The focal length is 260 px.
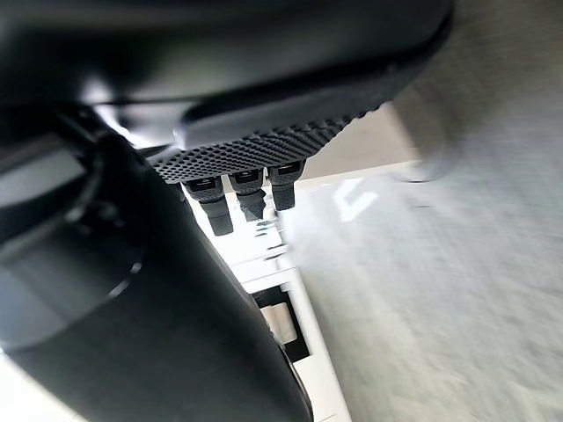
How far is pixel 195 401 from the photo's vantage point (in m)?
0.061

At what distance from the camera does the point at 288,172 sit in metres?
0.134

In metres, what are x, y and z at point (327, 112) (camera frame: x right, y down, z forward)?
(0.011, -0.026, 0.064)

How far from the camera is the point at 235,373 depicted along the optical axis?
0.063 meters

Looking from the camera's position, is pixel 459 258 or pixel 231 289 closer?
pixel 231 289

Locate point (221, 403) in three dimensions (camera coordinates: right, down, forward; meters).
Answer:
(-0.014, 0.044, 0.064)

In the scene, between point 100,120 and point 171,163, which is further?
point 171,163

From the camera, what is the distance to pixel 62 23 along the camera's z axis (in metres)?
0.033

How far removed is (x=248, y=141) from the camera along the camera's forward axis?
7.1cm

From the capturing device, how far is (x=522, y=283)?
2.043 ft

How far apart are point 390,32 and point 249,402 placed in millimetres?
87

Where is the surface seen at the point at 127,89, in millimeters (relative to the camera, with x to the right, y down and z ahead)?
(-24, -21, 42)

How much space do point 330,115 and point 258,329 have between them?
0.059 m

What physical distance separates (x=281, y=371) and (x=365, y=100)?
0.075 m

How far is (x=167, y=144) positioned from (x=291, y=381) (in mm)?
74

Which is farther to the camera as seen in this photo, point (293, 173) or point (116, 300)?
point (293, 173)

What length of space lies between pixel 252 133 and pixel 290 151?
25mm

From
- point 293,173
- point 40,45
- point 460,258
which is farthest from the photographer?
point 460,258

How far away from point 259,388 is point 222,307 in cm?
2.6

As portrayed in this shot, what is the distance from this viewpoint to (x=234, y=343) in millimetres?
63

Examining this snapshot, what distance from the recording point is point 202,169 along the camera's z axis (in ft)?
0.290

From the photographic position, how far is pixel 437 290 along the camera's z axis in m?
0.806

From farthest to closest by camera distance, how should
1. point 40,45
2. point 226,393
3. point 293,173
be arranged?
point 293,173 > point 226,393 > point 40,45
